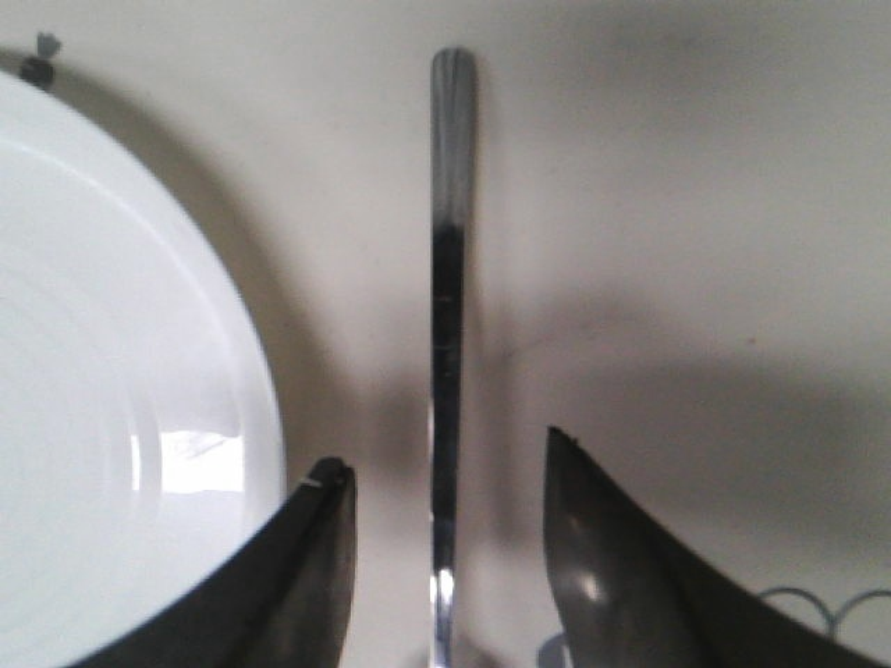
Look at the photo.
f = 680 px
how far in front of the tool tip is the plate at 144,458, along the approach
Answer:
About 4.2 centimeters.
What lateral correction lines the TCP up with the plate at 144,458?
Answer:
Left by 7.3 centimeters.
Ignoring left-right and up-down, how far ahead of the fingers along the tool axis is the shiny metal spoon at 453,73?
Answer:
About 6.6 centimeters.
